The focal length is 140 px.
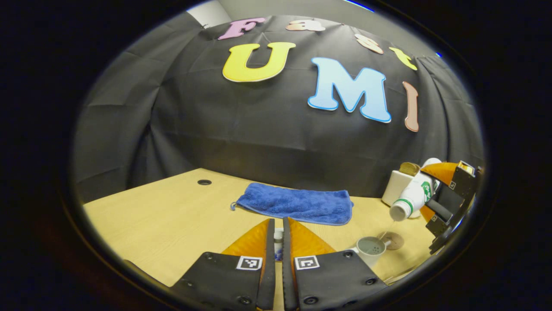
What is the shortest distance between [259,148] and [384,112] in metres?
0.658

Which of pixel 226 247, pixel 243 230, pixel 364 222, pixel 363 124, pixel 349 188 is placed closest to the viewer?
pixel 226 247

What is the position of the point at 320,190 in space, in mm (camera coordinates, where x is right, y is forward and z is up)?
(199, 644, -173)

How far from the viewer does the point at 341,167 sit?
1.959 feet

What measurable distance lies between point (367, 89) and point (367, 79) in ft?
0.256

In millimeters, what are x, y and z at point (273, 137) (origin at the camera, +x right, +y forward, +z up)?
(-27, 628, 111)

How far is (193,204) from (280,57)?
0.816m

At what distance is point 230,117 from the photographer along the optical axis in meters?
0.637

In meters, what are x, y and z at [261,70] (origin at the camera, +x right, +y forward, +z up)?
(-0.088, 0.551, 0.488)

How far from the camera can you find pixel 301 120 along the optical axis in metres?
0.599

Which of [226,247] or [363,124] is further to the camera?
[363,124]

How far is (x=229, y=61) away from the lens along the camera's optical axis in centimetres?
53.7

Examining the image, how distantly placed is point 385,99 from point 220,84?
85.6cm

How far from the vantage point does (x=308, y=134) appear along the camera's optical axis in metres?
0.601

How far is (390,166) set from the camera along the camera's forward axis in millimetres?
539

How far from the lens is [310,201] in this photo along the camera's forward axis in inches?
17.44

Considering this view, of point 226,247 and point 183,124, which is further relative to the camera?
point 183,124

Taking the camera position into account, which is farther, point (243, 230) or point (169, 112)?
point (169, 112)

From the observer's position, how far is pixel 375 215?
16.13 inches

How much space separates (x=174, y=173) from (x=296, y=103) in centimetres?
78.3

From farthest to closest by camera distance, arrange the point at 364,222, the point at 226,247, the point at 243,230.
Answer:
the point at 364,222 > the point at 243,230 > the point at 226,247

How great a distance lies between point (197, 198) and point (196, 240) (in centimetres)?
21.2

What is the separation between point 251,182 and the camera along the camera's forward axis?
0.669 metres
